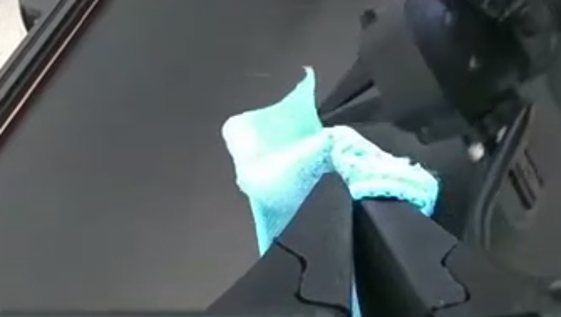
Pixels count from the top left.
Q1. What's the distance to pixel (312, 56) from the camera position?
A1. 42.5 centimeters

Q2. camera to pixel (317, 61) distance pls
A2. 42.3 centimeters

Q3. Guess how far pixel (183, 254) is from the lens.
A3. 39.0 centimeters

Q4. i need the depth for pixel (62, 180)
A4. 42.6 centimeters

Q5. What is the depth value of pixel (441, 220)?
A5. 36.3 centimeters

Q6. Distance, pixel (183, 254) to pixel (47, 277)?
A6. 10.0 centimeters

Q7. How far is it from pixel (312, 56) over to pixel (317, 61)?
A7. 0.6 centimeters

